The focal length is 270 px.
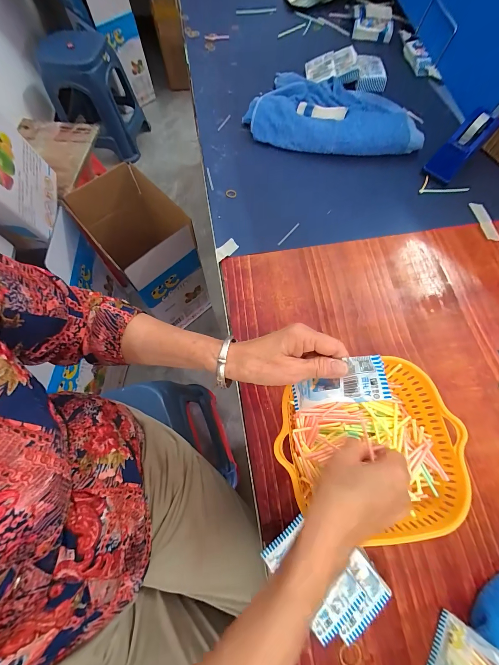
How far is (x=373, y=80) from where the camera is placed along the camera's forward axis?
617mm

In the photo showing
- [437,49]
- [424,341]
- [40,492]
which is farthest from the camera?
[437,49]

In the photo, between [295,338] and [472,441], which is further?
[472,441]

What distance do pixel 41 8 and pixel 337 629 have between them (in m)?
2.93

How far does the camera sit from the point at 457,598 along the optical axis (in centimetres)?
31.3

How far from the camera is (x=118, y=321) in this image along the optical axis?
30.7cm

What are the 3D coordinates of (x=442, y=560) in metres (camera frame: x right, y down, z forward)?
(0.237, 0.280, 0.328)

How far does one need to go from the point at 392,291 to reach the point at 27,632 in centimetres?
60.7

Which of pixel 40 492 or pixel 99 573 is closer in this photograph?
pixel 40 492

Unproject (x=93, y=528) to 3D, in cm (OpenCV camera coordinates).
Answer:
(-16.9, 21.3, 28.9)

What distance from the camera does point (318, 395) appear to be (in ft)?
0.90

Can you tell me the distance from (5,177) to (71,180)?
0.22m

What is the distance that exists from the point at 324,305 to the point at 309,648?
43.1cm

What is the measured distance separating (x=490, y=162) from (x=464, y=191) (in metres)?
0.11

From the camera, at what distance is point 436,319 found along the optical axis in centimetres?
44.1

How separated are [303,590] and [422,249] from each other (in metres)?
0.53

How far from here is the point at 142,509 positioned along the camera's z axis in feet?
1.12

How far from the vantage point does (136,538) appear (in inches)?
13.19

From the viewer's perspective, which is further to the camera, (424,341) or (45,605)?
(424,341)

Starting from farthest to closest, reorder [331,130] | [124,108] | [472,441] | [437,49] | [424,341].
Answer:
[124,108], [437,49], [331,130], [424,341], [472,441]

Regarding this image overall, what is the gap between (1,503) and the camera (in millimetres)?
177

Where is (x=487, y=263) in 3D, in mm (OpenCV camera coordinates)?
(421, -122, 472)

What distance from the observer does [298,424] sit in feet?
1.12
